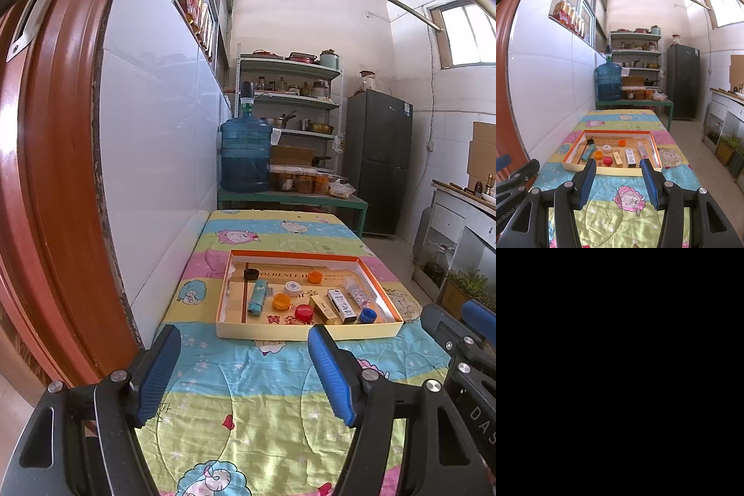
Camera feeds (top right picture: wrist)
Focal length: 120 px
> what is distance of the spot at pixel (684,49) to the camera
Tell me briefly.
The camera is 1.572 m from the spot at pixel (684,49).
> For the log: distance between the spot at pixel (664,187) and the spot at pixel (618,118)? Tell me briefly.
Somewhere around 0.675 m.
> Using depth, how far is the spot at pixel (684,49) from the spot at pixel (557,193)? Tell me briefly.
roughly 2.392 m
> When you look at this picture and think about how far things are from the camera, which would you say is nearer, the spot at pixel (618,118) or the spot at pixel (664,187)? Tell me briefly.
The spot at pixel (664,187) is nearer the lens.
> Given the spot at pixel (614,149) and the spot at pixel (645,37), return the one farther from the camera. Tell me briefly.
That would be the spot at pixel (645,37).
